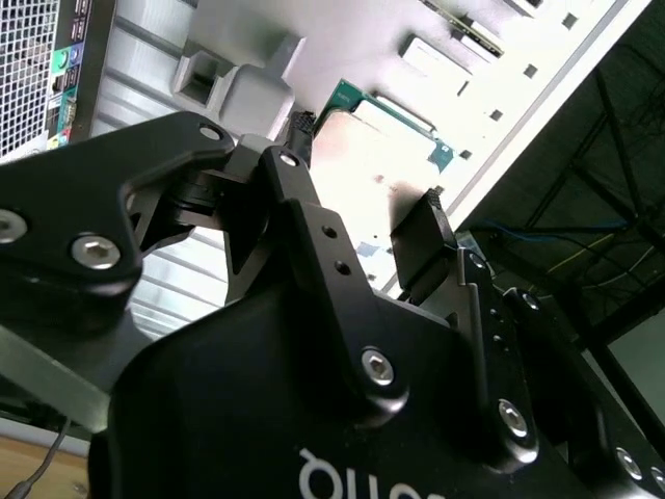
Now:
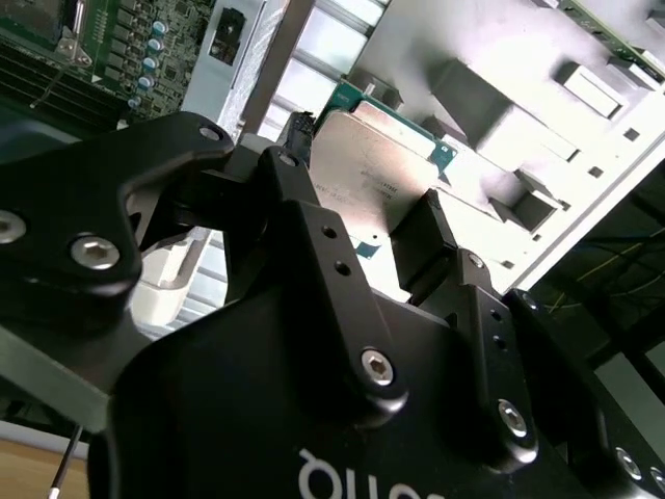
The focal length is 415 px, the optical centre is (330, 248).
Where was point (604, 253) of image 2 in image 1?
[572, 245]
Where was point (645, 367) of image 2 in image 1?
[606, 359]
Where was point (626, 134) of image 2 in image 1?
[487, 113]
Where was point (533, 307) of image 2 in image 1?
on the gripper
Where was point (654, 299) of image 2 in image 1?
[625, 292]
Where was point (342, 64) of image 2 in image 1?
[173, 39]
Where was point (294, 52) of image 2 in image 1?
[121, 26]
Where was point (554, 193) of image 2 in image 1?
hidden
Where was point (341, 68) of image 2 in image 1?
[173, 43]
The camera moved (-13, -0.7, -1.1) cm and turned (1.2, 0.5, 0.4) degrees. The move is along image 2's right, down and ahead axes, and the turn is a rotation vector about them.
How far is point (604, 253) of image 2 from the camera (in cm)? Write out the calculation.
In image 1: (572, 245)
Lens distortion: small
With the camera's turn undone = (572, 245) rotated by (-1.2, -0.5, -0.4) degrees = (567, 252)
Parallax in x = 567 − 604 = -37 px
Pixels from centre = 567 − 330 = 237 px
Depth = (focal length × move right − pixels from centre × move ahead) / parallax = (415 × (-13) − 237 × (-1.1)) / (-37) = (-5395 − (-260.7)) / (-37) = -5134.3 / (-37) = 138.8 cm
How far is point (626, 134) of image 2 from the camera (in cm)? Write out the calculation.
In image 1: (487, 113)
Lens distortion: small
With the camera's turn undone = (487, 113) rotated by (-1.2, -0.5, -0.4) degrees = (481, 122)
Parallax in x = 481 − 626 = -145 px
Pixels from centre = 481 − 330 = 151 px
Depth = (focal length × move right − pixels from centre × move ahead) / parallax = (415 × (-13) − 151 × (-1.1)) / (-145) = (-5395 − (-166.1)) / (-145) = -5228.9 / (-145) = 36.1 cm
